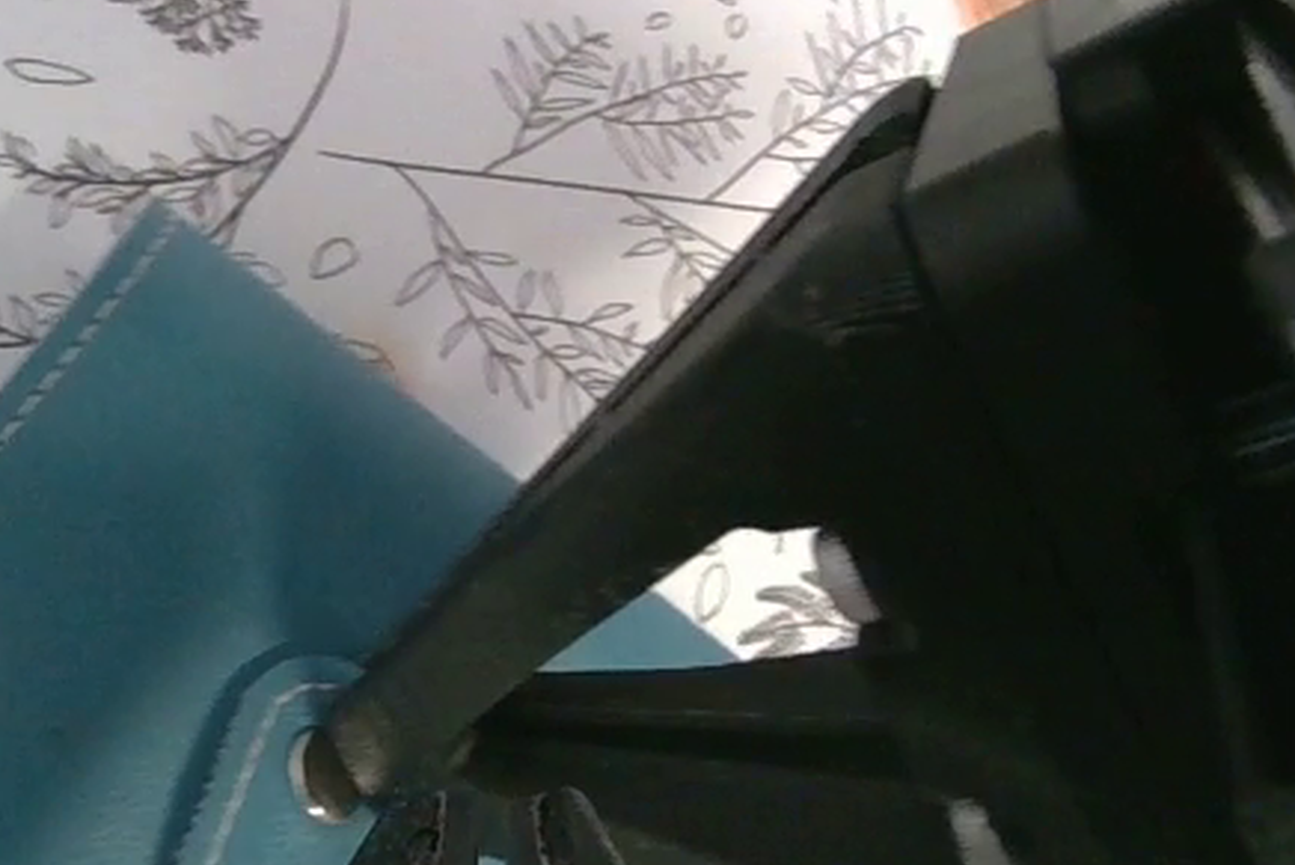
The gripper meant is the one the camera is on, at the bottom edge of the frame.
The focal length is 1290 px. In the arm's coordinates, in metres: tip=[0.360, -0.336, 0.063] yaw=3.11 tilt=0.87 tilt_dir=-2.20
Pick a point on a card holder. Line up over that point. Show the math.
Card holder: pixel (16, 860)
Where the gripper would land: (283, 827)
Gap right in the picture ≈ -0.025 m
Gap up in the picture ≈ -0.002 m
Picture right, in the arm's axes = (cos(yaw), sin(yaw)) = (cos(3.11), sin(3.11)) = (-1.000, 0.032)
Picture up, in the arm's axes = (-sin(yaw), cos(yaw)) = (-0.032, -1.000)
Move = gap right · picture right + gap up · picture up = -0.025 · (-1.000, 0.032) + (-0.002) · (-0.032, -1.000) = (0.025, 0.001) m
Target = tip + move = (0.360, -0.336) + (0.025, 0.001) = (0.385, -0.335) m
Distance to move = √(0.025² + 0.001²) = 0.025 m
Lined up before the move (within 0.02 m)? 0.025 ≥ 0.02, so no
